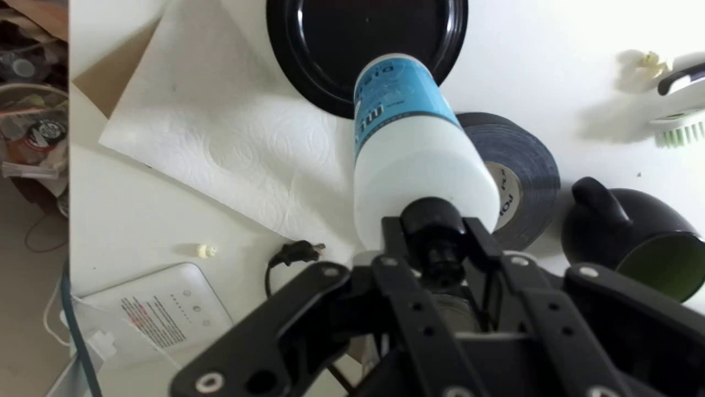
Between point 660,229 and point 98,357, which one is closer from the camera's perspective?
point 660,229

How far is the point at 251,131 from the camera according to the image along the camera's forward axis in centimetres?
39.9

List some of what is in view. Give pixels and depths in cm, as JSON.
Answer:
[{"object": "duct tape roll", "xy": [531, 171], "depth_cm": 37.8}, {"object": "dish soap bottle", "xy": [413, 155], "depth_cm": 17.0}, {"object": "black mug", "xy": [633, 231], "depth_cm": 35.0}]

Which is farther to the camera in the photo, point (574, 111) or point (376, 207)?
point (574, 111)

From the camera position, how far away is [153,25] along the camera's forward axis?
1.198 feet

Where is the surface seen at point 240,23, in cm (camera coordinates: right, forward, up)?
(-10.4, 36.5, 16.0)

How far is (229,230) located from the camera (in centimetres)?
45.2

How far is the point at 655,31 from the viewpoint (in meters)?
0.375

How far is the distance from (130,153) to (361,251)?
0.256m

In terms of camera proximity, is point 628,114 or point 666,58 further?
point 628,114

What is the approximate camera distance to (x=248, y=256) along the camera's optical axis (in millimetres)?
467

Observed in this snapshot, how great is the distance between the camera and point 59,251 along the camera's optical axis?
3.320ft

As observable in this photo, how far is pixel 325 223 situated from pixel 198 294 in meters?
0.175

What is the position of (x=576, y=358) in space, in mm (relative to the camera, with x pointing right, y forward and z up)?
(43, 78, -31)

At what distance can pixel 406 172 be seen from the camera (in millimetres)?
171

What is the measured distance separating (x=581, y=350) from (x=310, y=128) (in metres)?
0.344

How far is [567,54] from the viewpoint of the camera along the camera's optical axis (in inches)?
15.04

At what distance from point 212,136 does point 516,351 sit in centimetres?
37.2
